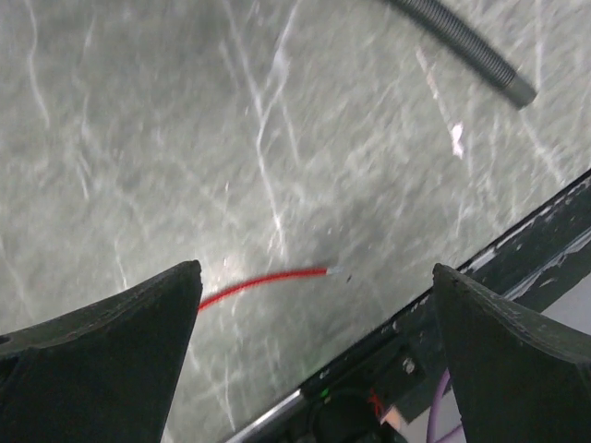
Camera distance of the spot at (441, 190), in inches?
About 15.0 inches

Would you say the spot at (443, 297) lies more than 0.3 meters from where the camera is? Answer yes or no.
No

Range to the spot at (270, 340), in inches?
About 14.8 inches

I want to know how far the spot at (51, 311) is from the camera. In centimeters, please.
About 32.3 centimeters

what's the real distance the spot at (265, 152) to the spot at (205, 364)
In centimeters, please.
About 19.6 centimeters

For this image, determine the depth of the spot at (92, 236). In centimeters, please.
About 31.7 centimeters

